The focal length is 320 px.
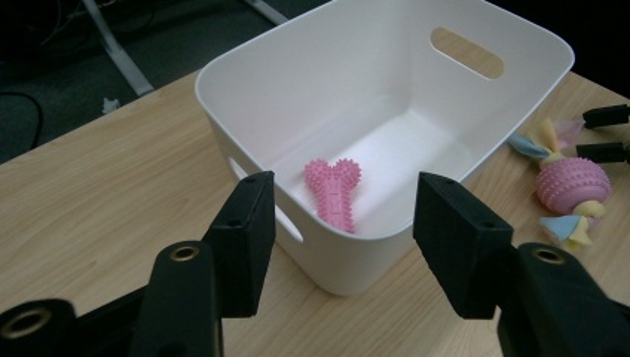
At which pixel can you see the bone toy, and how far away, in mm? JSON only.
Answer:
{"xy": [335, 195], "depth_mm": 305}

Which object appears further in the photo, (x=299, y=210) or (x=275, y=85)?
(x=275, y=85)

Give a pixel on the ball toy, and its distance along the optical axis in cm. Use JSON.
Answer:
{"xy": [571, 185], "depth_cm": 29.8}

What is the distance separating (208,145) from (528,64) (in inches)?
13.03

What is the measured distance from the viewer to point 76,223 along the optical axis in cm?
31.7

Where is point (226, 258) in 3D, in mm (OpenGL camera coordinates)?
(-20, -18, -74)

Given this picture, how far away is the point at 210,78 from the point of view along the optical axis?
237 millimetres

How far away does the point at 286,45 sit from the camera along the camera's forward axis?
28.0 centimetres

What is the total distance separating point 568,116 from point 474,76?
0.633 ft

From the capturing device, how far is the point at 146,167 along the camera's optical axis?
1.171 ft

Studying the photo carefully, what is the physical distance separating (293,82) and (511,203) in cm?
26.3

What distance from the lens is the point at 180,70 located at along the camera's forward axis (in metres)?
1.44

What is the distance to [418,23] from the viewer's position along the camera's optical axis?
0.34m

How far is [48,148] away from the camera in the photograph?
14.52 inches

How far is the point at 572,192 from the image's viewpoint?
29.8 centimetres

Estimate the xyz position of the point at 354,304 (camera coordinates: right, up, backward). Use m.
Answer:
(0.035, -0.110, -0.284)

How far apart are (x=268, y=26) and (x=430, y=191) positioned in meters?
1.75

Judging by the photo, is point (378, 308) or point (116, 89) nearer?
point (378, 308)

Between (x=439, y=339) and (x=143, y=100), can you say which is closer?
(x=439, y=339)
